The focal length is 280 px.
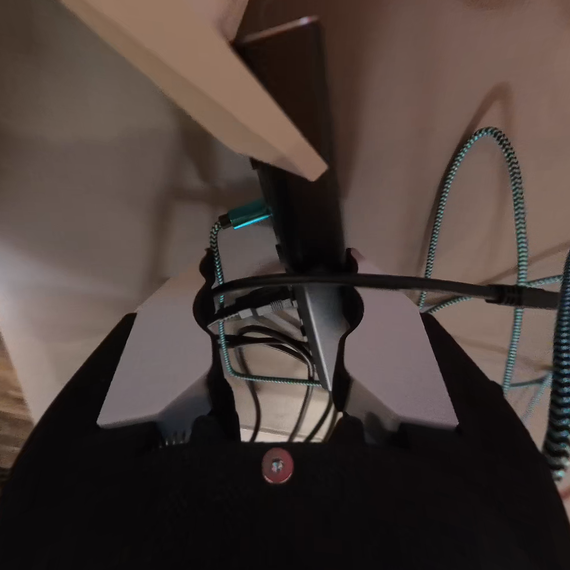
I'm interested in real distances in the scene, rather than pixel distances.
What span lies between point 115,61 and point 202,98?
11.2 centimetres

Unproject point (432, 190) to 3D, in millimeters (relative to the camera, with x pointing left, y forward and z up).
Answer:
(-80, 150, 52)

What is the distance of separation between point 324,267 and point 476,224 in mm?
110

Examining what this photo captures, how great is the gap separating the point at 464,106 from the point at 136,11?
14.2 centimetres

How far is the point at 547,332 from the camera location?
199 millimetres

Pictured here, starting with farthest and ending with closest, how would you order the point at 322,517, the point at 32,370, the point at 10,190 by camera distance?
the point at 32,370 → the point at 10,190 → the point at 322,517

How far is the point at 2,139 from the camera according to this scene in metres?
0.147

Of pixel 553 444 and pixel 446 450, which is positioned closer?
pixel 446 450

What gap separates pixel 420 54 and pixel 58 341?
31.9 cm

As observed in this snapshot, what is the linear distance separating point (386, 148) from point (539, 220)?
0.098 m

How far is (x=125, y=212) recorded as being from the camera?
0.167 metres

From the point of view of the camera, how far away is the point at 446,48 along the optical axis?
116mm

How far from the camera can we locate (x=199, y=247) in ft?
0.584

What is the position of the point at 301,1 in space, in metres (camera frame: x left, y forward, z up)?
(-0.007, 0.110, 0.118)

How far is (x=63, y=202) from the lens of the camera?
0.543 ft

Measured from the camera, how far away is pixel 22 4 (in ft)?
0.375

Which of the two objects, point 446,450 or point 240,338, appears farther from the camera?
point 240,338

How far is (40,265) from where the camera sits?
19.3cm

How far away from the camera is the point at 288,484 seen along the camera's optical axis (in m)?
0.050

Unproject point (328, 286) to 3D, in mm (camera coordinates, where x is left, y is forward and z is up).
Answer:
(-18, 114, 0)

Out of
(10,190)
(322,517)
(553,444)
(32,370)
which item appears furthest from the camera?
(32,370)

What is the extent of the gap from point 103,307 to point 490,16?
0.278 metres
